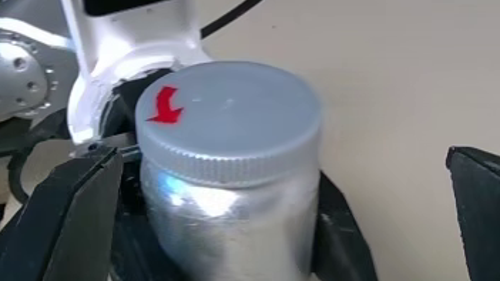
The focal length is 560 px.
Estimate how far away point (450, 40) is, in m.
0.513
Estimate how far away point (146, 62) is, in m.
0.212
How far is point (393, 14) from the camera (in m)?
0.572
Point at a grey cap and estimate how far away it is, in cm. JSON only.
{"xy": [235, 124], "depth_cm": 14.3}
